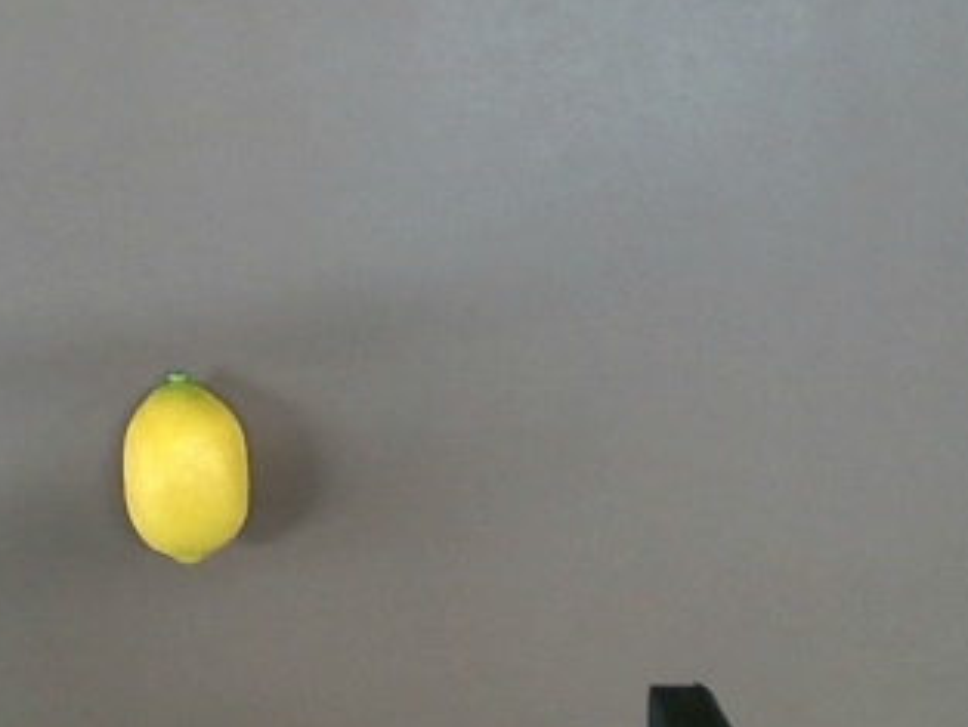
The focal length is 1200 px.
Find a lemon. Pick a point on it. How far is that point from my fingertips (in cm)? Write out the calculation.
Where the fingertips would meet: at (299, 706), depth ≈ 16.4 cm
Lemon: at (180, 437), depth ≈ 57.1 cm
Ahead = object depth - fingertip depth = 57.1 - 16.4 = 40.7 cm
Right of the fingertips ≈ -8.3 cm
Down from the fingertips ≈ 2.0 cm
Straight-line distance = sqrt(ahead^2 + right^2 + down^2) = sqrt(40.7^2 + (-8.3)^2 + 2.0^2) = 41.6 cm
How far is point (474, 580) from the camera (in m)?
0.624
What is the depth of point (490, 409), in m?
0.616
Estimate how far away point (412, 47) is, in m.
0.601
